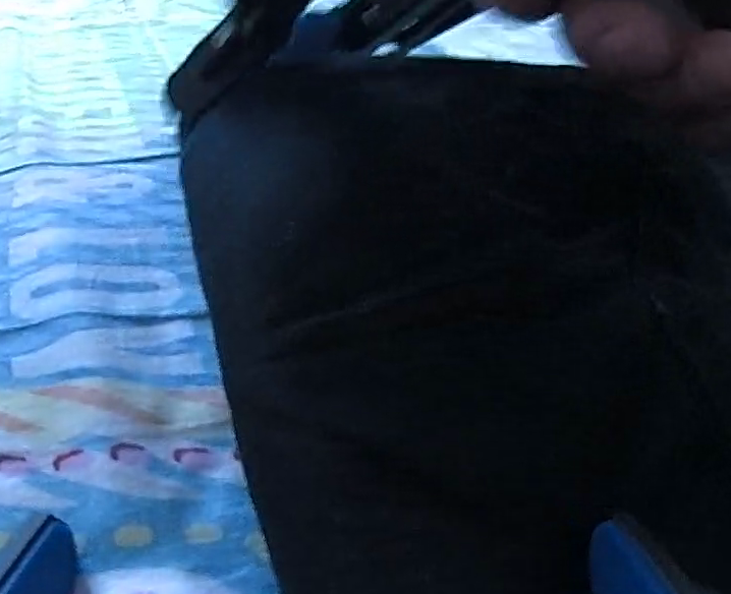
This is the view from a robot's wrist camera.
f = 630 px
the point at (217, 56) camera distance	0.18m
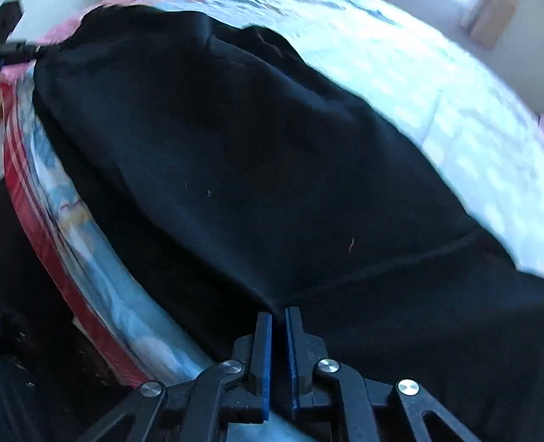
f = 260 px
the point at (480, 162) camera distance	0.23m
